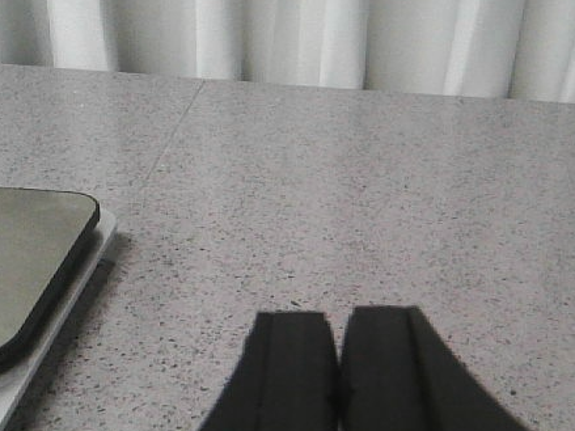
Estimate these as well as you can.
the camera and the point at (x=87, y=34) more than 40 cm apart?
1) No
2) Yes
2) Yes
The point at (x=208, y=287) is how far from the point at (x=531, y=153)?
1) 12.8 cm
2) 33.1 cm
3) 8.0 cm
4) 20.6 cm
2) 33.1 cm
How far is it from the point at (x=528, y=1) over to the point at (x=87, y=34)?
1) 14.9 cm
2) 46.1 cm
3) 26.2 cm
2) 46.1 cm
Say how far the point at (x=469, y=294) is from the point at (x=455, y=216).
1) 9.1 cm
2) 3.2 cm
3) 5.4 cm
1) 9.1 cm
Depth check: which is nearer the camera, the point at (x=455, y=216) or the point at (x=457, y=135)?
1) the point at (x=455, y=216)
2) the point at (x=457, y=135)
1) the point at (x=455, y=216)
